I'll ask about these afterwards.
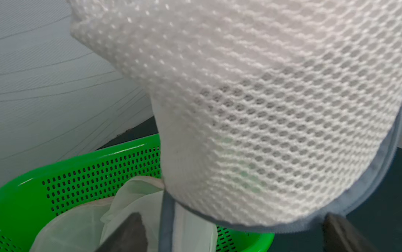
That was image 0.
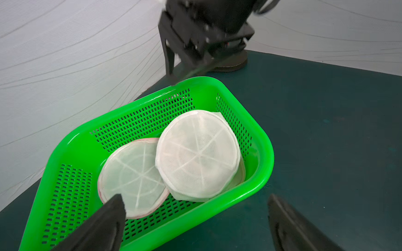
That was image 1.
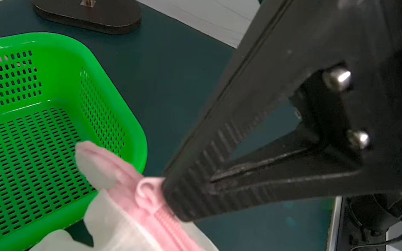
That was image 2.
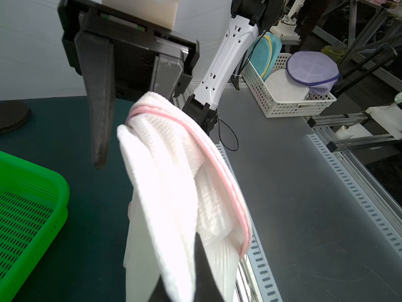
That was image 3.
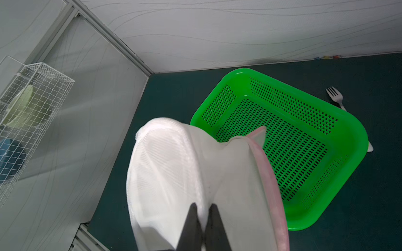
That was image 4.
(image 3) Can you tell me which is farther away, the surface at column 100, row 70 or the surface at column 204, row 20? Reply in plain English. Between the surface at column 100, row 70 and the surface at column 204, row 20, the greater distance from the camera belongs to the surface at column 204, row 20.
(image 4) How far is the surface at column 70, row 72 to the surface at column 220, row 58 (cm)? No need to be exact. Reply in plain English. The direct distance between the surface at column 70, row 72 and the surface at column 220, row 58 works out to 57 cm.
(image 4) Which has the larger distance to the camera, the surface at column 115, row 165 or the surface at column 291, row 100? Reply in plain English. Of the surface at column 115, row 165 and the surface at column 291, row 100, the one farther from the camera is the surface at column 115, row 165.
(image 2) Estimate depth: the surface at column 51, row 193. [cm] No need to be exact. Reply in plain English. The estimated depth of the surface at column 51, row 193 from the camera is 37 cm.
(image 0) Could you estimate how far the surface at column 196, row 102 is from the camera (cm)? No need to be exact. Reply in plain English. From where the picture was taken, the surface at column 196, row 102 is about 7 cm away.
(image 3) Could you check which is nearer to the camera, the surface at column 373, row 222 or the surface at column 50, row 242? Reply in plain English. From the camera's viewpoint, the closer of the surface at column 373, row 222 and the surface at column 50, row 242 is the surface at column 50, row 242.
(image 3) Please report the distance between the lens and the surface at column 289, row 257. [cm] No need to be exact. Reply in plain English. Looking through the camera, the surface at column 289, row 257 is about 41 cm away.
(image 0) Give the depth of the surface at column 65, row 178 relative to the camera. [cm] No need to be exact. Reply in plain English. From the look of it, the surface at column 65, row 178 is 45 cm from the camera.
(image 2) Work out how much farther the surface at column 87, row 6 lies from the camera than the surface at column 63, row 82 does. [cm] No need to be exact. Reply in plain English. Relative to the camera, the surface at column 87, row 6 is deeper than the surface at column 63, row 82 by 17 cm.
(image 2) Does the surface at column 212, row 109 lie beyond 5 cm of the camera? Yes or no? yes
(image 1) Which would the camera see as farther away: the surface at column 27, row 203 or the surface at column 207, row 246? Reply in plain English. Of the surface at column 27, row 203 and the surface at column 207, row 246, the one sitting further away is the surface at column 27, row 203.
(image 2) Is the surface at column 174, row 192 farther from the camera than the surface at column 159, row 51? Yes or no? no
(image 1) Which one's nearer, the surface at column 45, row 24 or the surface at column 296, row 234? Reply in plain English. Of the surface at column 45, row 24 and the surface at column 296, row 234, the one in front from the camera's view is the surface at column 296, row 234.
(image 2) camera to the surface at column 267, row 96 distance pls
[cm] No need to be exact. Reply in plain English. The surface at column 267, row 96 lies at roughly 8 cm from the camera.
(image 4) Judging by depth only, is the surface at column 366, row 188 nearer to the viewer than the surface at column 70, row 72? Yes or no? yes
